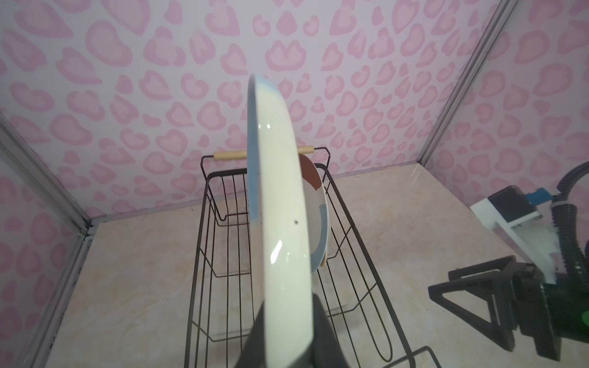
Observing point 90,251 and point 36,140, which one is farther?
point 90,251

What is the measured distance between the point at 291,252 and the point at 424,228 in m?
0.707

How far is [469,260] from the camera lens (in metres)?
0.586

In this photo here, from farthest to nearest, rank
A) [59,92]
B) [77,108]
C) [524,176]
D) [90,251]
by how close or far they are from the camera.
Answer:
[524,176], [90,251], [77,108], [59,92]

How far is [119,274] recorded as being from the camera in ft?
1.627

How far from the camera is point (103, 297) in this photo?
0.461m

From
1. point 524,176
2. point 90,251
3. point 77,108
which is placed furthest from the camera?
point 524,176

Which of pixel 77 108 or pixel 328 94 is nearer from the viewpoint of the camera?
pixel 77 108

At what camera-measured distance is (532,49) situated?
572 mm

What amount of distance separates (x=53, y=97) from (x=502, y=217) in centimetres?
76.4

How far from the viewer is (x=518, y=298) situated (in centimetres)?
20.9

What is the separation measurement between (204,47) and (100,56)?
196 millimetres

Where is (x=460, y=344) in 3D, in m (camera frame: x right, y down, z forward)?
(0.342, 0.309, 0.451)

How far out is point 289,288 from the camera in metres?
0.066

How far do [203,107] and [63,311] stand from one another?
531 mm

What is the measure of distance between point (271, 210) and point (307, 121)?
1.989 ft

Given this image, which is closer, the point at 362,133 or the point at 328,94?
the point at 328,94

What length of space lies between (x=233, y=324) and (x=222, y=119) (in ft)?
1.483

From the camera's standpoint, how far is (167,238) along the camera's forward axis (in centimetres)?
56.9

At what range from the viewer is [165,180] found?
61.7 centimetres

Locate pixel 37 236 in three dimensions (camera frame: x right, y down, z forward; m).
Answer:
(-0.599, 0.113, 0.484)

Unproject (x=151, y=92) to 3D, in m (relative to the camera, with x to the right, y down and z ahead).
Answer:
(-0.321, -0.192, 0.473)

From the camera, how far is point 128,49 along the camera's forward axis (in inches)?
16.42
